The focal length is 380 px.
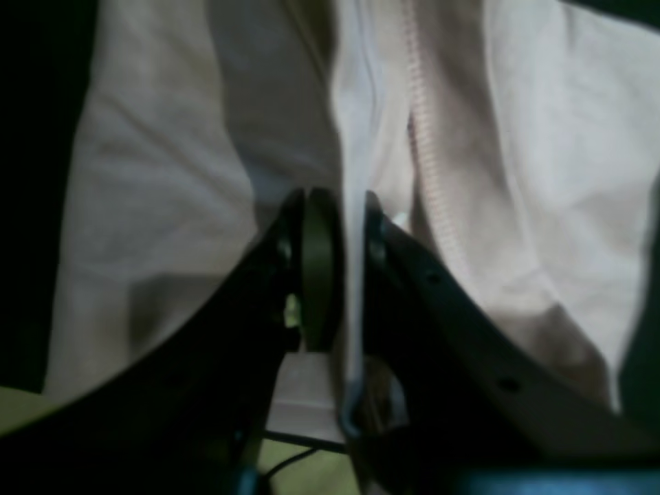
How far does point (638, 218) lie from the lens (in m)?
0.177

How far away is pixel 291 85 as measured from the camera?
14.1cm

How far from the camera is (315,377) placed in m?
0.177

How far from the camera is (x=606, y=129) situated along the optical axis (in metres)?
0.165

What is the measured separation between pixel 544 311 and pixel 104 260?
19.3 cm

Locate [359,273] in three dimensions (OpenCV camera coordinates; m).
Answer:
(0.007, 0.007, 0.094)

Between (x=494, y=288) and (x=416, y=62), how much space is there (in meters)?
0.098

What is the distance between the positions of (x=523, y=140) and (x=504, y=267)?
5.3cm

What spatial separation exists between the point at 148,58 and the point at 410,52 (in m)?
0.103

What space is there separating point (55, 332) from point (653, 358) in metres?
0.296

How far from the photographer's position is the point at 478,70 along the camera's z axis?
0.468 feet

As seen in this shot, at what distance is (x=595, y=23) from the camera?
6.19 inches

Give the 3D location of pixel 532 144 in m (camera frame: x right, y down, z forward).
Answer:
(0.084, -0.043, 0.154)

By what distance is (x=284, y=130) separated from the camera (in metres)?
0.143

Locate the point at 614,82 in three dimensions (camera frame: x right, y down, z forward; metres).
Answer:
(0.125, -0.073, 0.161)

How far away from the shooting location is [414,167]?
14.9 centimetres

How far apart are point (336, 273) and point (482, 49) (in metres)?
0.109

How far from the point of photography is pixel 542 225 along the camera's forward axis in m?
0.163
